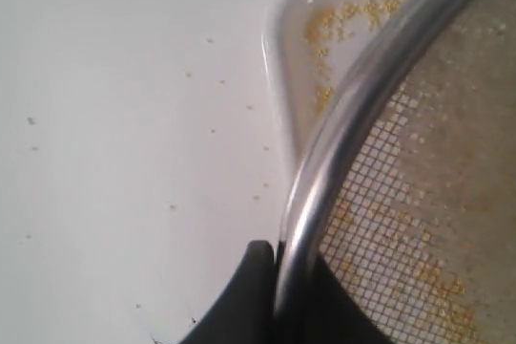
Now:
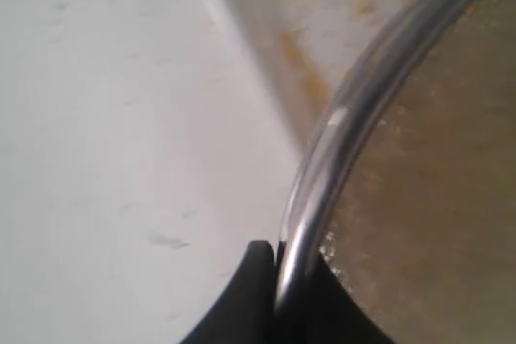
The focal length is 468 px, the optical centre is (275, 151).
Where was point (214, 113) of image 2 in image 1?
[188, 231]
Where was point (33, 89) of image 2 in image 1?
[18, 196]
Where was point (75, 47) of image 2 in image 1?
[65, 161]
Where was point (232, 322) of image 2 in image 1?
on the gripper
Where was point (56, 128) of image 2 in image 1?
[34, 234]
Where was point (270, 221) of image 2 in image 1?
hidden
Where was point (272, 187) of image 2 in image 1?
hidden
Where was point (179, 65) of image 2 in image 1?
[161, 185]
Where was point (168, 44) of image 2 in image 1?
[153, 166]
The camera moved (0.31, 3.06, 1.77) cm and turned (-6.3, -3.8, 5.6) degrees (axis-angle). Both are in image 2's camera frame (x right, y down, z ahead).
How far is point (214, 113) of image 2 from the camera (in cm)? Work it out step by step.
Match in image 1: (188, 231)
Lens distortion: small
With the camera's turn undone = (188, 231) rotated by (6.3, 3.8, -5.6) degrees = (226, 185)
Shift in y = 185 - 113 = 72 px
Pixels from centre = 185 - 151 = 34 px
Depth = (focal length * move down - pixels from centre * move ahead) / shift = (468 * 3.06 - 34 * 1.77) / 72 = (1432.08 - 60.18) / 72 = 1371.9 / 72 = 19.1 cm
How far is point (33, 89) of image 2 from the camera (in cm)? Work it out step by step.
Match in image 1: (18, 196)
Lens distortion: small
With the camera's turn undone = (18, 196) rotated by (6.3, 3.8, -5.6) degrees = (62, 166)
Shift in y = 166 - 89 = 77 px
Pixels from centre = 166 - 151 = 15 px
Depth = (focal length * move down - pixels from centre * move ahead) / shift = (468 * 3.06 - 15 * 1.77) / 77 = (1432.08 - 26.55) / 77 = 1405.53 / 77 = 18.3 cm
